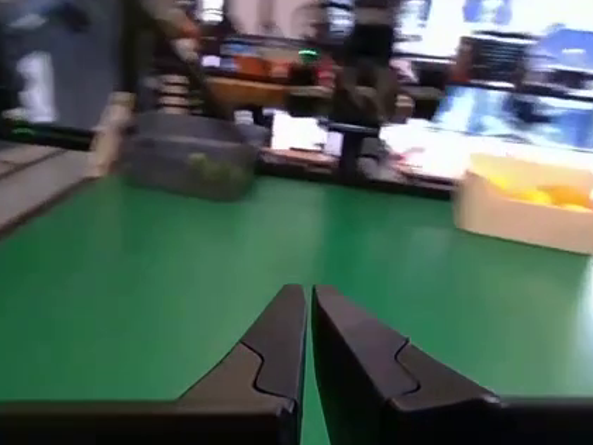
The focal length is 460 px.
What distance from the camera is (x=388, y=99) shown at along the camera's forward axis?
57.4 cm

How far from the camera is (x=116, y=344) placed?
0.379 m

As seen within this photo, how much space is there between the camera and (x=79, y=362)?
353 millimetres

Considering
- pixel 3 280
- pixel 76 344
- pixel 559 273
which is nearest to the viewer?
pixel 76 344

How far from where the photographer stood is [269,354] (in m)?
0.070

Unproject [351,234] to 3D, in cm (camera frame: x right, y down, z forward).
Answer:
(7.6, 1.7, 64.9)

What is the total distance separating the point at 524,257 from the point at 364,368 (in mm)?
656

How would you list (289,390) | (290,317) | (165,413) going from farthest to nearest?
(290,317)
(289,390)
(165,413)

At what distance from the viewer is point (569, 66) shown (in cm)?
282.8

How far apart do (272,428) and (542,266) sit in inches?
26.65

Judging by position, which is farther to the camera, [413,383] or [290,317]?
[290,317]

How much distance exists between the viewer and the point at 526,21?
2.778 metres

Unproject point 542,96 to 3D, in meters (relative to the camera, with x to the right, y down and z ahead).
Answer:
(1.500, -0.766, 2.879)

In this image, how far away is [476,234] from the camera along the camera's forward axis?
706mm

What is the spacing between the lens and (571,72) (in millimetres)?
2834

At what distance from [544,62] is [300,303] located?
3258 mm

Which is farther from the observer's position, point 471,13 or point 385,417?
point 471,13

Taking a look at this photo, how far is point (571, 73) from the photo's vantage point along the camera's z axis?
111.66 inches

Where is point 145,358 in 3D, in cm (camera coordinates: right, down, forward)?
(-12.3, 11.1, 36.6)

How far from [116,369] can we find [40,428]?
0.355m

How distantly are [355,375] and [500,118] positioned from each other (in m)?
3.194

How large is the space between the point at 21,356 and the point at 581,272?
65.8 cm

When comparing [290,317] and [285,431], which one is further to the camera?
[290,317]
